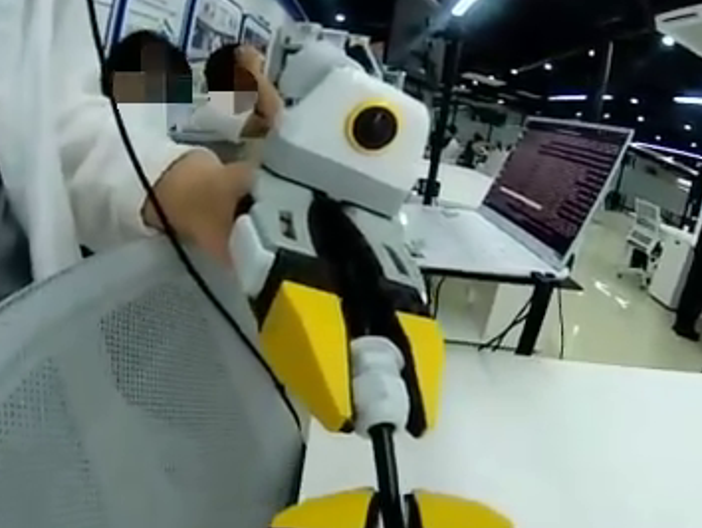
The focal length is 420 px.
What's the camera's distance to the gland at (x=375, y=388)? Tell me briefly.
Close to 122 millimetres.
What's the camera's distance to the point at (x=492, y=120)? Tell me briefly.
Close to 4720 millimetres.
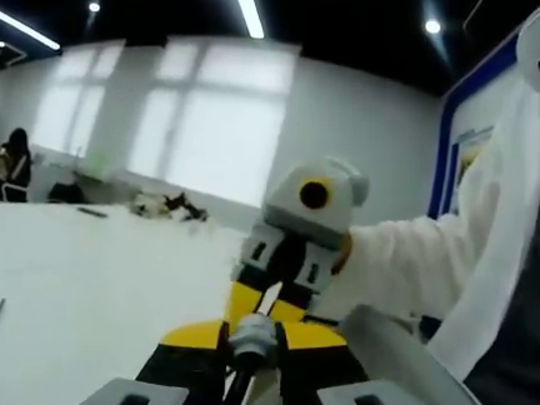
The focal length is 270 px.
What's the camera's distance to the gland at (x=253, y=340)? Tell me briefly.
Close to 96 millimetres.
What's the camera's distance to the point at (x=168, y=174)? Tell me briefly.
Close to 2594 millimetres.
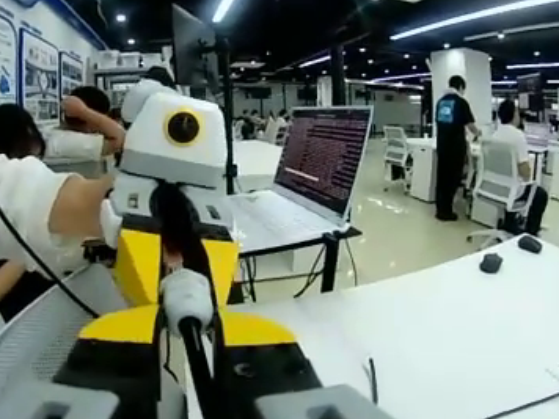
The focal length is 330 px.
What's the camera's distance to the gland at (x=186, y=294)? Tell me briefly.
Close to 130 millimetres.
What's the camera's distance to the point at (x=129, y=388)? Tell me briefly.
Close to 67 millimetres.
